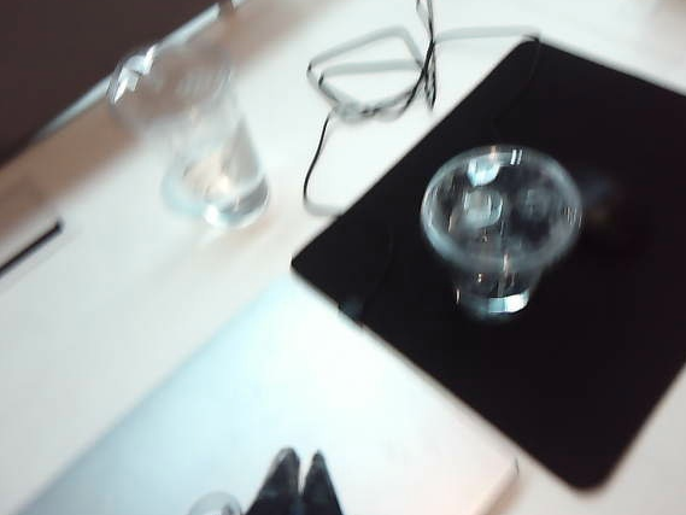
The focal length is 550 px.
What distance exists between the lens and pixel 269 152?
0.548m

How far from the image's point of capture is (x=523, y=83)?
532mm

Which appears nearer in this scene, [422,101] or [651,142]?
[651,142]

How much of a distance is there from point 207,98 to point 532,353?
29.1 cm

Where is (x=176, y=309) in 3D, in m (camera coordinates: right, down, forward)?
(-0.141, 0.044, 0.468)

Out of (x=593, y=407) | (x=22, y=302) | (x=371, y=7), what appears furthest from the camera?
(x=371, y=7)

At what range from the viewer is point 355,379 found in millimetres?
387

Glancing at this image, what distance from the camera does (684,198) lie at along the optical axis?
1.426ft

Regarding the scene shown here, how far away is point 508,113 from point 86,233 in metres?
0.417

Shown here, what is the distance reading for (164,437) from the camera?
0.388 metres

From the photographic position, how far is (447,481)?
0.343 metres

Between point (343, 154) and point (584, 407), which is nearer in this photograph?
point (584, 407)

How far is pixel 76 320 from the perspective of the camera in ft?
1.572

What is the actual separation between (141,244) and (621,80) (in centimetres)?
47.5

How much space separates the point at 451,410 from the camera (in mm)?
367

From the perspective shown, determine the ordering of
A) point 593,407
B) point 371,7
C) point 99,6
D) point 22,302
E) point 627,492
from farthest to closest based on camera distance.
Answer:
point 371,7 → point 99,6 → point 22,302 → point 593,407 → point 627,492

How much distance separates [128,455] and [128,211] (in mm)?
244

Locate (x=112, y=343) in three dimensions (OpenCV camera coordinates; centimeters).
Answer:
(-19.1, 7.1, 46.1)

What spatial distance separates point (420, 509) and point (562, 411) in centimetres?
11.6

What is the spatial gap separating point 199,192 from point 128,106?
9.4 centimetres

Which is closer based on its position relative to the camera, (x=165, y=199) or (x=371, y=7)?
(x=165, y=199)

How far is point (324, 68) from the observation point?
0.603 metres

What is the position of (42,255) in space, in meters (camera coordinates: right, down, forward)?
(-0.283, -0.002, 0.526)
